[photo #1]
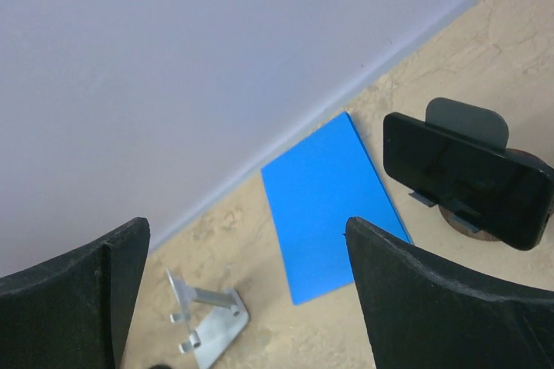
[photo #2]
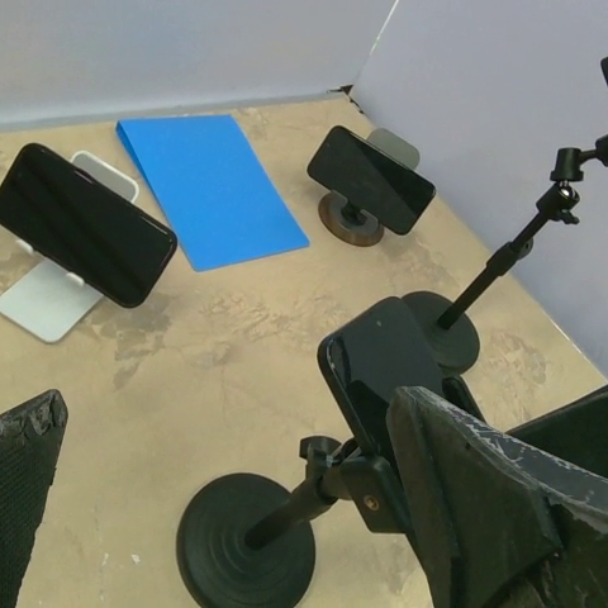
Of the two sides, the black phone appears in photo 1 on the right.
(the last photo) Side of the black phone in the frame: left.
